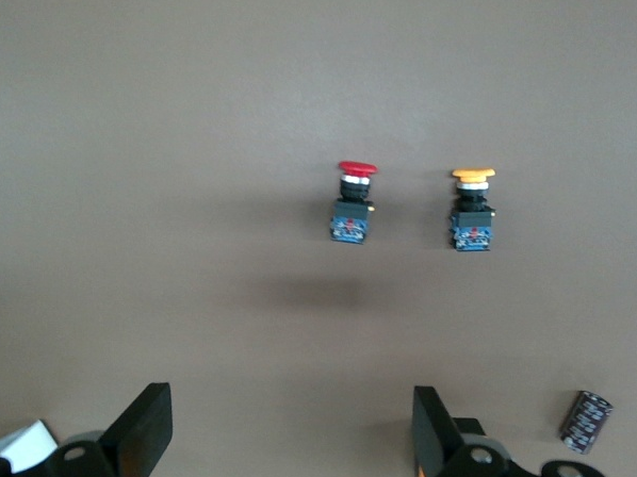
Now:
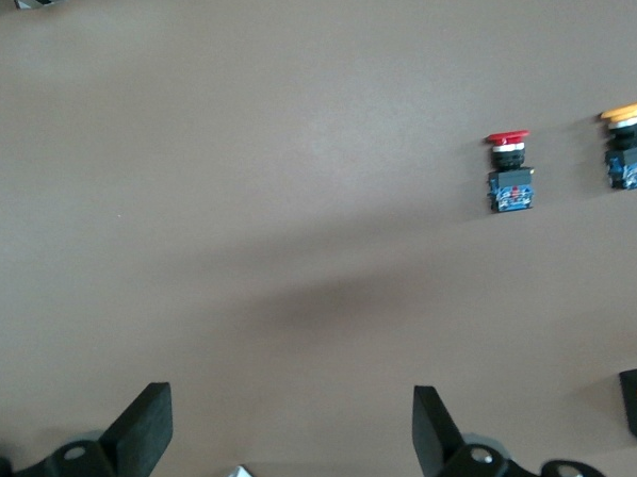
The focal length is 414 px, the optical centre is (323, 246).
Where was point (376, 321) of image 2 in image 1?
[199, 312]
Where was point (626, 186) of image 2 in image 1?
[456, 247]
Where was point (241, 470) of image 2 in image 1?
[38, 423]
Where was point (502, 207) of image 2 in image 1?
[334, 235]
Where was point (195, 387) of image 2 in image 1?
[8, 331]
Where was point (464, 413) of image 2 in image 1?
[266, 420]
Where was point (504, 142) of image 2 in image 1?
[350, 172]
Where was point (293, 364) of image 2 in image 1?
[110, 334]
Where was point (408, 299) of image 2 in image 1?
[234, 300]
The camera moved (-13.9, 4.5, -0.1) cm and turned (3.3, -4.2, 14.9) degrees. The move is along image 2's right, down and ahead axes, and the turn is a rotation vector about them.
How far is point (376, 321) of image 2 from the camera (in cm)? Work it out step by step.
Same point in image 1: (199, 312)
Lens distortion: small
With the camera's turn undone = (199, 312) rotated by (-3.3, 4.2, -14.9) degrees = (254, 361)
Shift in x = 254 - 376 = -122 px
Pixels from centre = 254 - 323 = -69 px
Depth = (focal length * move right - pixels from centre * move ahead) / shift = (414 * (-13.9) - (-69) * (-0.1)) / (-122) = (-5754.6 - 6.9) / (-122) = -5761.5 / (-122) = 47.2 cm
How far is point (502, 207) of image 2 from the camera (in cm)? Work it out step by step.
Same point in image 1: (334, 235)
Lens distortion: small
With the camera's turn undone = (334, 235) rotated by (-3.3, 4.2, -14.9) degrees = (364, 252)
Shift in x = 364 - 502 = -138 px
Pixels from centre = 364 - 323 = 41 px
Depth = (focal length * move right - pixels from centre * move ahead) / shift = (414 * (-13.9) - 41 * (-0.1)) / (-138) = (-5754.6 - (-4.1)) / (-138) = -5750.5 / (-138) = 41.7 cm
